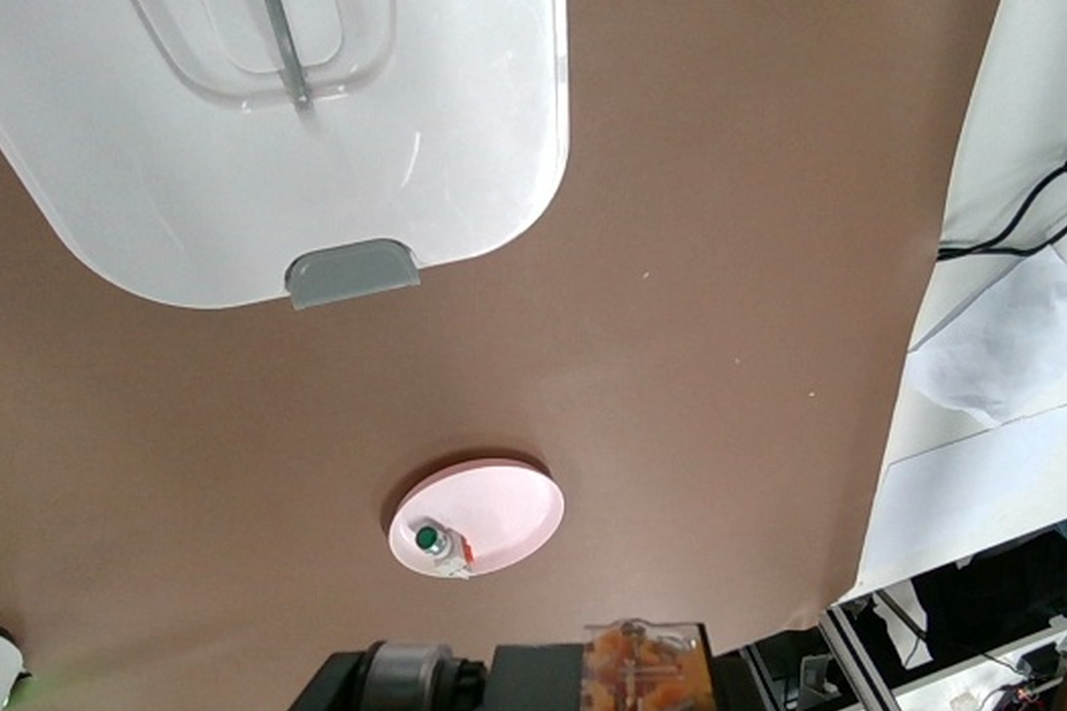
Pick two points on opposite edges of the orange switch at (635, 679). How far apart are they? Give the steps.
Actual span ≈ 2.3 cm
Edges: (580, 679), (710, 679)
Span in pixels = 710 − 580 = 130 px
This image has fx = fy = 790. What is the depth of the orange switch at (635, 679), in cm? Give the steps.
Depth = focal length × actual span / span in pixels = 790 × 2.3 / 130 = 14.0 cm
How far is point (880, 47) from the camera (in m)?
0.569
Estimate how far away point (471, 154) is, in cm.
36.8
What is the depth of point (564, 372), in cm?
71.6
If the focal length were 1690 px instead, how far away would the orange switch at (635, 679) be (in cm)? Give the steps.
Depth = focal length × actual span / span in pixels = 1690 × 2.3 / 130 = 29.9 cm
